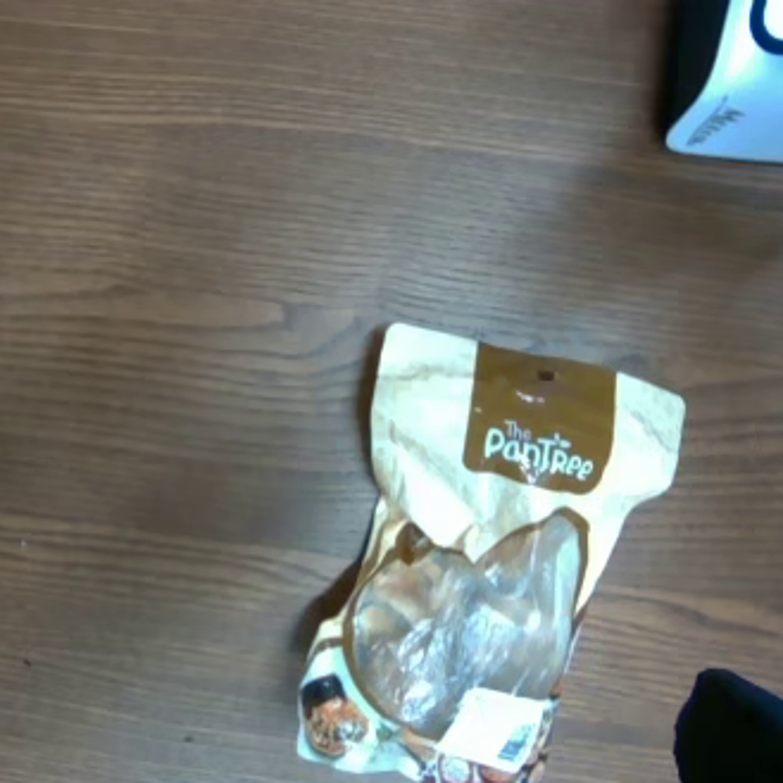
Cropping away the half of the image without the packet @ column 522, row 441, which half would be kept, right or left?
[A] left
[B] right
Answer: [B] right
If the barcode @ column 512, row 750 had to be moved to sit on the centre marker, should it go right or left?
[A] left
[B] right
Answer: [A] left
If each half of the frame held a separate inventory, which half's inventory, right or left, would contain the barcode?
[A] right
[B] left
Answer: [A] right
